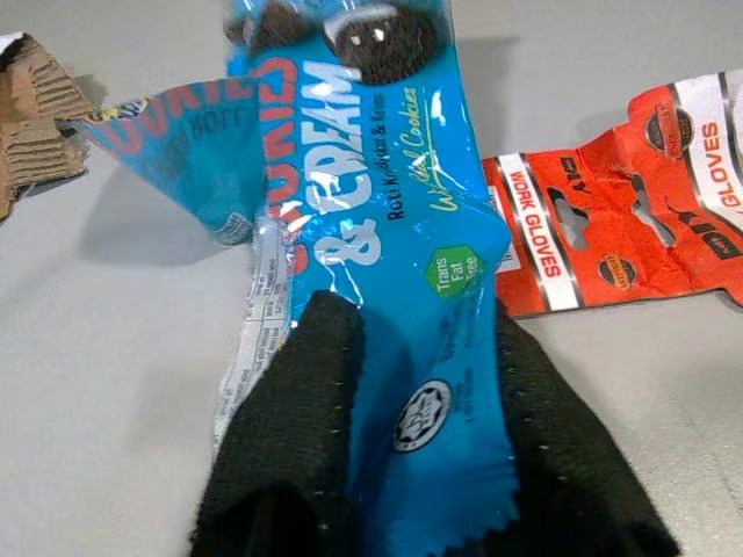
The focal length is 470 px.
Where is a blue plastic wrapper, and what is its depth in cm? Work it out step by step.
Pixel: (377, 192)
Edge pixels: (291, 291), (507, 235)
Span in the image = sqrt((507 - 291)**2 + (291 - 235)**2) = 223 px
Actual span ~ 5.6 cm
Depth = focal length * actual span / span in the image = 470 * 5.6 / 223 = 11.8 cm
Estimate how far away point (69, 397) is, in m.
0.110
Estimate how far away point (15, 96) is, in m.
0.204
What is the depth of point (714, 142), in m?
0.125
